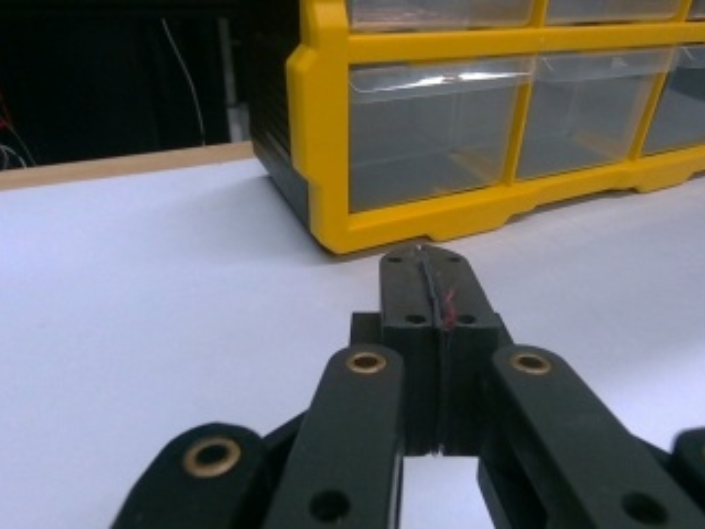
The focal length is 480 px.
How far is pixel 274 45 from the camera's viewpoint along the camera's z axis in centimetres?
25.7

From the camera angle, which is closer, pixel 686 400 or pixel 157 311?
pixel 686 400

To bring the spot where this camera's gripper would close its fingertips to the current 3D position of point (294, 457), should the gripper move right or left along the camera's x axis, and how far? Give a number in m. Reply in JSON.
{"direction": "left", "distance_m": 0.022}

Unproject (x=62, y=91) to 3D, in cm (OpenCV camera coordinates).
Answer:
(-89.1, -53.4, 149.3)

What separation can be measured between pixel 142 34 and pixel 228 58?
0.819ft

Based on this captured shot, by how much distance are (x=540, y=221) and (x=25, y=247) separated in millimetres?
325

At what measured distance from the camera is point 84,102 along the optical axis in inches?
59.59

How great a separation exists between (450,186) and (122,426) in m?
0.22

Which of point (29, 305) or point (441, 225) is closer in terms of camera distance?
point (29, 305)

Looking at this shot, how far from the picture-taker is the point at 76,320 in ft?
0.76

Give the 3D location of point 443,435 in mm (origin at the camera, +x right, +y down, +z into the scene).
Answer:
(17, 31, 85)

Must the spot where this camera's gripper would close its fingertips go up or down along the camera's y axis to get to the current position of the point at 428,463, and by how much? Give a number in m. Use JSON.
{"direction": "down", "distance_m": 0.065}

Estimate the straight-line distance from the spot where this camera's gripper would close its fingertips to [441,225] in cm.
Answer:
18.6

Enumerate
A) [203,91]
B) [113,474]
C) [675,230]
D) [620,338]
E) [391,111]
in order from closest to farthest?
[113,474] < [620,338] < [391,111] < [675,230] < [203,91]

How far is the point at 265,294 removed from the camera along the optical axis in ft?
0.82

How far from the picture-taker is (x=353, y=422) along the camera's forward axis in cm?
6.2

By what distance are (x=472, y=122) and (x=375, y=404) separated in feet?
0.81

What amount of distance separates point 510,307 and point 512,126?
11.9cm

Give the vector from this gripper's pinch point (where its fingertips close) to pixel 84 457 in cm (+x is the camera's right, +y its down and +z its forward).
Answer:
(-10.9, 6.1, 5.8)

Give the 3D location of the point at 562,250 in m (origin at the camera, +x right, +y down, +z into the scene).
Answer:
(0.132, -0.009, 0.294)

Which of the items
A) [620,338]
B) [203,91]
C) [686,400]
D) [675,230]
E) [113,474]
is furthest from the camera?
[203,91]

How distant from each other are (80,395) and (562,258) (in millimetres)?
259

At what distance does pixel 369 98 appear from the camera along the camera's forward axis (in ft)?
0.75

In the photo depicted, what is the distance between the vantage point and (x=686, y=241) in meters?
0.30

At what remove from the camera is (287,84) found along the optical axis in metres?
0.23

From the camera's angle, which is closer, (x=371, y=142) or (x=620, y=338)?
(x=620, y=338)

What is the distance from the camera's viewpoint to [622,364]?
210 mm
